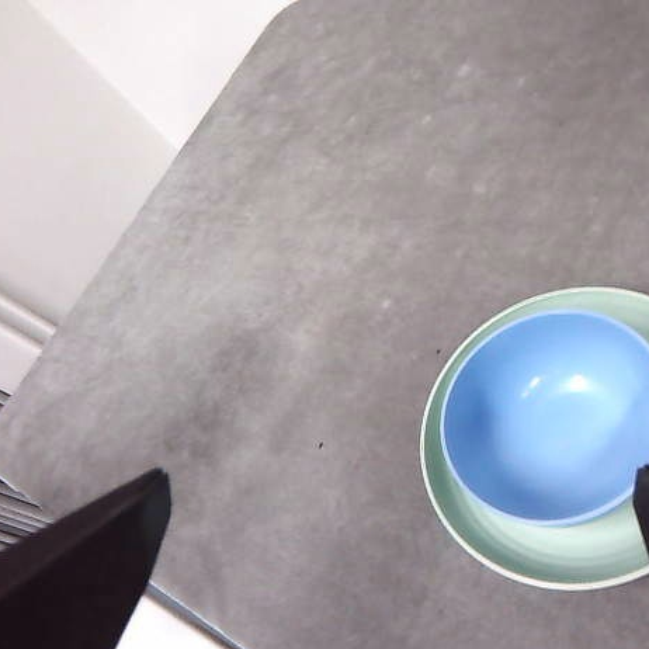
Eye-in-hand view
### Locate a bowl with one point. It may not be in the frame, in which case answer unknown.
(555, 413)

